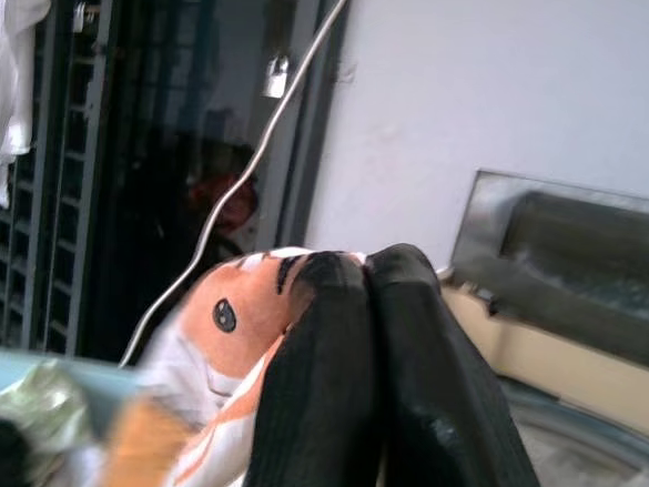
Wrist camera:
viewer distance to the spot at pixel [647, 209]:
48.3 centimetres
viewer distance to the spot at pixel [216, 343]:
11.6 centimetres
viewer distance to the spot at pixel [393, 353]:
6.5 centimetres
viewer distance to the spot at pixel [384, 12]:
81.1 centimetres
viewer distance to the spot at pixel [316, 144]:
89.3 centimetres
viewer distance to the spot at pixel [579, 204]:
52.1 centimetres
